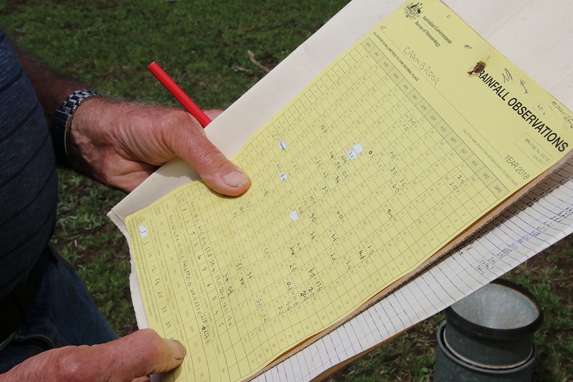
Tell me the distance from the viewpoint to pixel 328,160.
56.3 cm

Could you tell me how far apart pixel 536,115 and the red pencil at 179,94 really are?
30.0 cm

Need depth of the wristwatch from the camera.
68.7 cm

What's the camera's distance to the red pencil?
65.6 cm

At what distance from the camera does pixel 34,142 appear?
61.2 cm

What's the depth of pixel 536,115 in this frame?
49.5 cm

